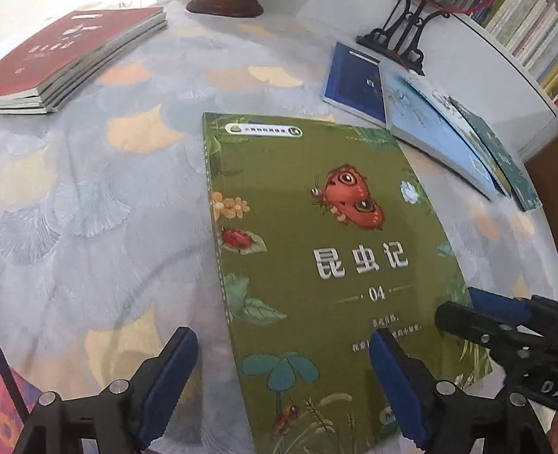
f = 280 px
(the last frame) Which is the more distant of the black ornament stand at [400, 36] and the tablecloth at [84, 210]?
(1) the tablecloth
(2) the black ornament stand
2
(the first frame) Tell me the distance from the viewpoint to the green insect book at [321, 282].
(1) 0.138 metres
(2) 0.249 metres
1
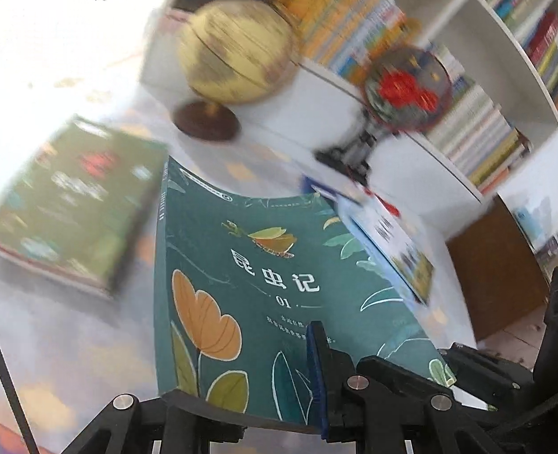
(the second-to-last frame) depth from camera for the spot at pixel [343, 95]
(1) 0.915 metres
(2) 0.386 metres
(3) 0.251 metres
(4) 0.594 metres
3
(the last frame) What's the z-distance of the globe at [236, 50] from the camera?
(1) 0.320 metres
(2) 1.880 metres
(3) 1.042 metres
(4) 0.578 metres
1
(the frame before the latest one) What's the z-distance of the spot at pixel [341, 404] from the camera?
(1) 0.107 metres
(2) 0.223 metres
1
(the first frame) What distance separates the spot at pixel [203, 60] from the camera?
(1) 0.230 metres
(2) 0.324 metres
1
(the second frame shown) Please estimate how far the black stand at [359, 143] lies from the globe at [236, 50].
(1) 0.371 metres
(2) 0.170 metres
1
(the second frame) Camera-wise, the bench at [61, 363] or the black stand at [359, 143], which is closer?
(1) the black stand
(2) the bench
2
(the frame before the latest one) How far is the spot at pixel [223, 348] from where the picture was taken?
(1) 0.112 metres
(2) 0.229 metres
1
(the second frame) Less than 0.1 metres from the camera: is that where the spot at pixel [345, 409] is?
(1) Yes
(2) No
1
